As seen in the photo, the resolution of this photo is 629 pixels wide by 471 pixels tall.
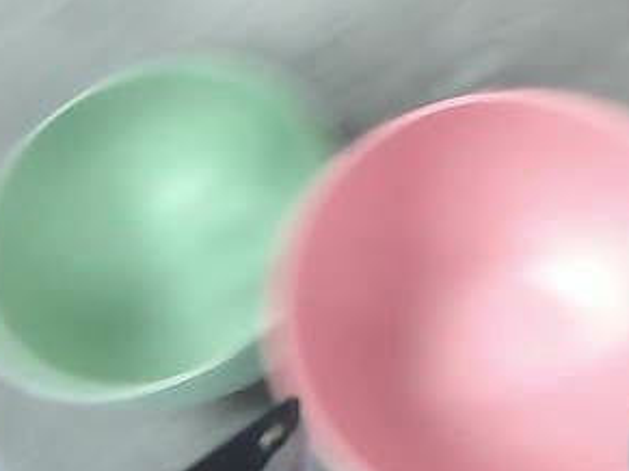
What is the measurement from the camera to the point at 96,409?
44.7cm

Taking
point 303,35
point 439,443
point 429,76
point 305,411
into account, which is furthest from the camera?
point 303,35

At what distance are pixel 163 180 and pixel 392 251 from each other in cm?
14.2

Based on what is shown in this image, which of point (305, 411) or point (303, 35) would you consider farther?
point (303, 35)

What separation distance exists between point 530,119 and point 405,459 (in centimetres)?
12.8

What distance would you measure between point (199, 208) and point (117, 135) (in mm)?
50

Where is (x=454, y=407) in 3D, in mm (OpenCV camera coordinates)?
(53, 66, 369)

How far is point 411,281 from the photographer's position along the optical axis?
385mm

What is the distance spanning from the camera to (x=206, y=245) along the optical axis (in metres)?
0.47

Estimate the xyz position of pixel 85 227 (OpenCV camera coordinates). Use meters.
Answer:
(-0.099, -0.003, 0.451)

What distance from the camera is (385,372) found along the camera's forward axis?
0.37m

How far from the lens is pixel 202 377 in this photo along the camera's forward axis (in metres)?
0.36

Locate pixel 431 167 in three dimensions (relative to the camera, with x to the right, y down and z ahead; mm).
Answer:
(43, -26, 364)

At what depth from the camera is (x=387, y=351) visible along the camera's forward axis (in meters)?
0.37

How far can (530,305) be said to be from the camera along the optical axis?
0.39m

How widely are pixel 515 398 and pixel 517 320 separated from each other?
0.03 meters

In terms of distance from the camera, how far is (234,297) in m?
0.45

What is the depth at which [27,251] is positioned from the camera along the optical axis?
42.4cm

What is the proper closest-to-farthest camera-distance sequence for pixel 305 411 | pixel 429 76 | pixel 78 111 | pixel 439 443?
pixel 305 411
pixel 439 443
pixel 78 111
pixel 429 76

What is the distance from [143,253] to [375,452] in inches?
7.35

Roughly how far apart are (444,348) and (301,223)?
9.0cm

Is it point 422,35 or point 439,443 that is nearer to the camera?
point 439,443
